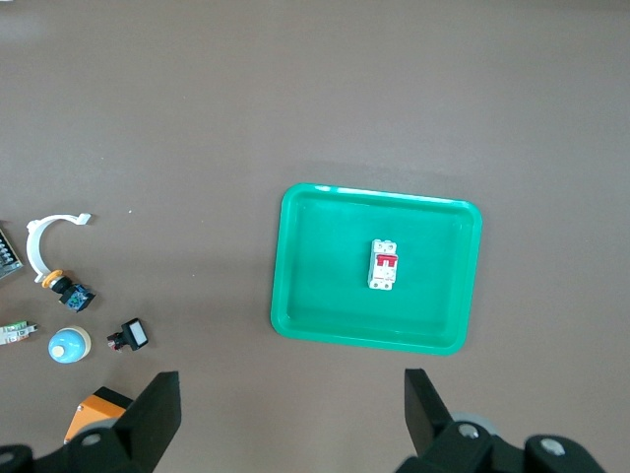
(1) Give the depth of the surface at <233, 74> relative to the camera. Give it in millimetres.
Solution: 646 millimetres
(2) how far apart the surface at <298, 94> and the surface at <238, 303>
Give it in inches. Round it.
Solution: 15 inches
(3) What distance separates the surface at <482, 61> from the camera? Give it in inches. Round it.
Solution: 25 inches
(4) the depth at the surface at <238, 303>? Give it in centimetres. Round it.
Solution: 68 centimetres
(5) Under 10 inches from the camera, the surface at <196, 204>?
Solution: nope
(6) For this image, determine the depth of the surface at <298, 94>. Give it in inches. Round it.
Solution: 25 inches
